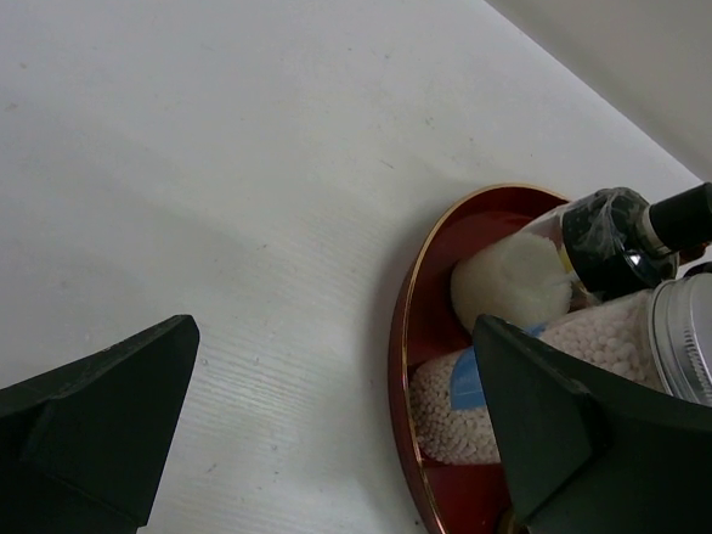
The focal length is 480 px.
Of the spot at column 527, row 526 and the spot at column 264, row 515, which one is farther from the camera?
Answer:
The spot at column 264, row 515.
What distance is the spot at column 332, row 63 from the camera at, in cm? Round it.
Answer:
33 centimetres.
camera to the spot at column 361, row 72 distance pls
In cm, please. Round it.
Answer:
34 centimetres.
Distance from camera to the spot at column 561, row 29 minus distance to the spot at column 519, row 139: what is it, in cm? Round it.
Answer:
10 centimetres.
